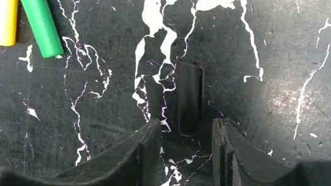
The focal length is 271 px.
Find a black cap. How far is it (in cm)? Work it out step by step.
Pixel: (189, 97)
Edge pixels: (177, 98), (203, 98)
Size in the image = 203 - 177 = 26 px
Real size ~ 1.4 cm
Depth = focal length * real size / size in the image = 271 * 1.4 / 26 = 14.6 cm
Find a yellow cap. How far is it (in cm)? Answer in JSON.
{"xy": [4, 3], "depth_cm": 13.8}
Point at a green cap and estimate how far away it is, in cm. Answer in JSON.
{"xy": [40, 15], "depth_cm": 13.8}
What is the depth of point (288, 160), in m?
0.155
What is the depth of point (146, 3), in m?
0.139
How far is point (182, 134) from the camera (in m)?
0.158
